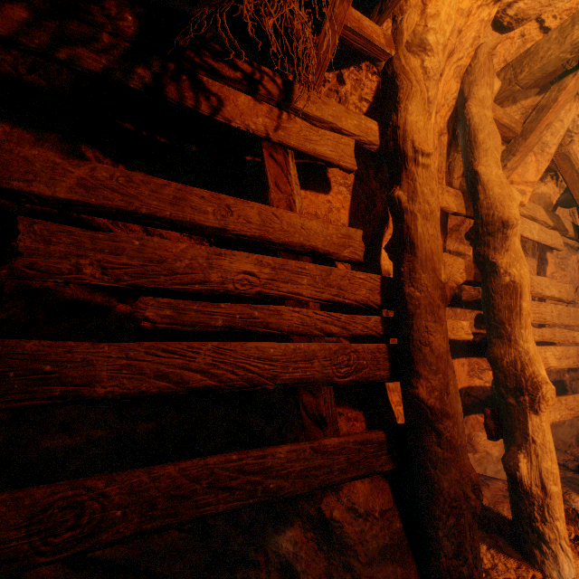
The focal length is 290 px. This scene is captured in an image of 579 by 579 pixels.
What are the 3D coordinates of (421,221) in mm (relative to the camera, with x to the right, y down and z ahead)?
(905, -470, 1991)

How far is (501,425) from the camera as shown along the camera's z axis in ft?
7.88

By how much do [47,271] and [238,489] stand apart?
49.8 inches

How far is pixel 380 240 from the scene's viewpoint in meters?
2.61

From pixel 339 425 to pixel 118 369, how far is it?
132 centimetres

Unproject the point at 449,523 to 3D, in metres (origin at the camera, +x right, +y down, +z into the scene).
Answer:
(0.90, 1.32, 1.63)

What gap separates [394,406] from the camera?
2.37 meters

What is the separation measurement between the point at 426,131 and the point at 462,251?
1.72 meters

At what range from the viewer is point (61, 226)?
122 cm

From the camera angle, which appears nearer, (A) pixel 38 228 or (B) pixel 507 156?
(A) pixel 38 228

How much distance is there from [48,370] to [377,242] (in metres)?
2.38

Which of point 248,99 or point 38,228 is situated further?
point 248,99

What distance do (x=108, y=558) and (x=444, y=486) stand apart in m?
1.87

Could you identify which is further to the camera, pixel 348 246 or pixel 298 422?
pixel 348 246

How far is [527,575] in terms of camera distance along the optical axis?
6.70ft

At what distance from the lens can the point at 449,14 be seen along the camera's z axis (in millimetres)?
2354

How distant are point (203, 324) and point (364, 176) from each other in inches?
74.2

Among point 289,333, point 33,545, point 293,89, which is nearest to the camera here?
point 33,545

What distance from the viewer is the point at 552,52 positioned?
2605mm

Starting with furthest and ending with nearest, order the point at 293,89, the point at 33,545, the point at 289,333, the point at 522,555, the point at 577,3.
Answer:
the point at 577,3 → the point at 522,555 → the point at 293,89 → the point at 289,333 → the point at 33,545

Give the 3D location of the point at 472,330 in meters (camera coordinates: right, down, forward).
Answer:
(2.24, 0.50, 3.54)

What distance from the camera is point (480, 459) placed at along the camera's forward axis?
11.5ft

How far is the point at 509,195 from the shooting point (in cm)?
260
